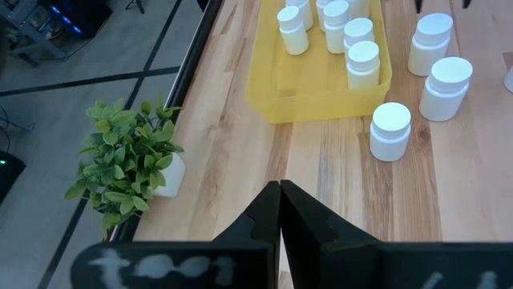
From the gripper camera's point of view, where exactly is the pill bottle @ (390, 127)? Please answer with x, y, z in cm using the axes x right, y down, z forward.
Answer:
[13.3, -2.0, 26.0]
